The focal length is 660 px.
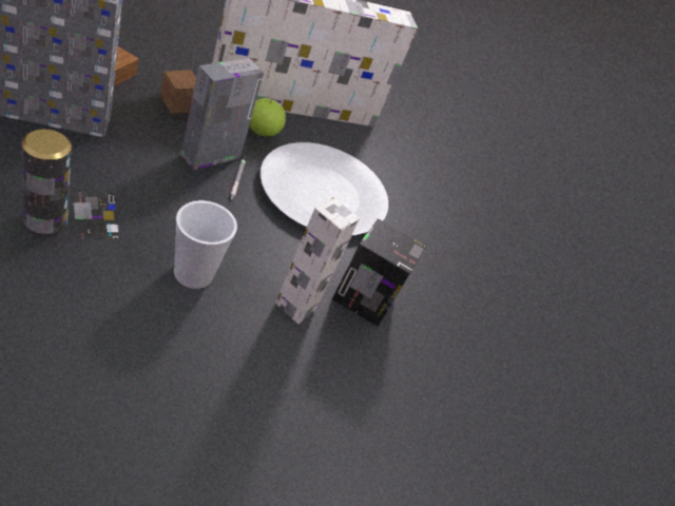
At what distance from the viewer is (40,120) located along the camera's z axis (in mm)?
976

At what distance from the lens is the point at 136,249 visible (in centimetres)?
88.0

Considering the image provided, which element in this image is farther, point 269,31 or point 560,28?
point 560,28

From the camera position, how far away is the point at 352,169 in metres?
1.134

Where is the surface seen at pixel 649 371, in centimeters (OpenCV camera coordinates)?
(49.2, 18.7, 104.3)

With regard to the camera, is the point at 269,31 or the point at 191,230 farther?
the point at 269,31

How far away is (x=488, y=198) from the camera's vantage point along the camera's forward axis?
1.226 metres

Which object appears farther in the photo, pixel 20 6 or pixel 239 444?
pixel 20 6

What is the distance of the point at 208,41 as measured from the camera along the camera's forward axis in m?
1.282

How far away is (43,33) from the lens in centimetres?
87.7

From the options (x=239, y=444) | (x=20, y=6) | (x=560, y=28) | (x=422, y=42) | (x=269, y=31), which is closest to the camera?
(x=239, y=444)

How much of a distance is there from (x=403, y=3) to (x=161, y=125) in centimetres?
89.4

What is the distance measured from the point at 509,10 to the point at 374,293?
135.2 centimetres

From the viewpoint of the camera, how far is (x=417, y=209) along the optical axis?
1.135m

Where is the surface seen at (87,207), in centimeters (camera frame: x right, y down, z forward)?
(-34.1, -6.3, 90.1)

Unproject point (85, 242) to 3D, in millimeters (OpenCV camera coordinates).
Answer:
(-327, -13, 860)

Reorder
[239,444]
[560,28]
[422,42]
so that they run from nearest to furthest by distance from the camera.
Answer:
1. [239,444]
2. [422,42]
3. [560,28]

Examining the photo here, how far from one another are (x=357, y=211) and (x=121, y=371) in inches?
18.44

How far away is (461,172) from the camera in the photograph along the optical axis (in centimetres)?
125.6

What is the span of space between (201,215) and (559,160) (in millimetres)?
867

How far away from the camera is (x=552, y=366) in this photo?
0.981 m

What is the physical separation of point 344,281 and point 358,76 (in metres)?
0.447

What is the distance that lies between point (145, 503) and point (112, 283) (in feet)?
0.938
